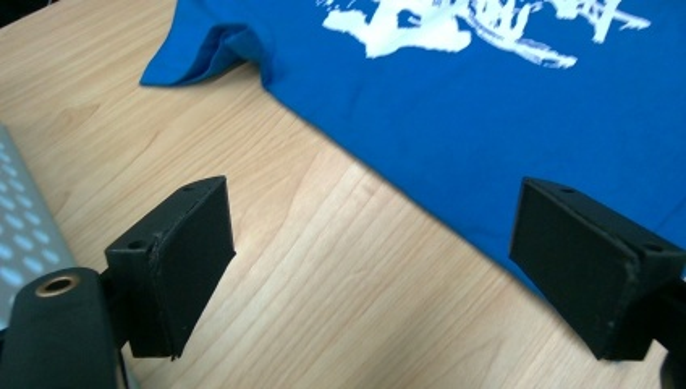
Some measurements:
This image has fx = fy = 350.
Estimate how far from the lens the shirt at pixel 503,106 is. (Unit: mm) 216 millimetres
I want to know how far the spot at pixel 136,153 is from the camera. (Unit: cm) 22.8 centimetres
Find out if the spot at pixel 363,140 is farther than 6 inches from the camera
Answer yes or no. yes
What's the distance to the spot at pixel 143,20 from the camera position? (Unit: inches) 12.2 inches
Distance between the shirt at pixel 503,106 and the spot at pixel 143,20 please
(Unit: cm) 31.1 centimetres
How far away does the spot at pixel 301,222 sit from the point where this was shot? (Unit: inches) 7.4 inches
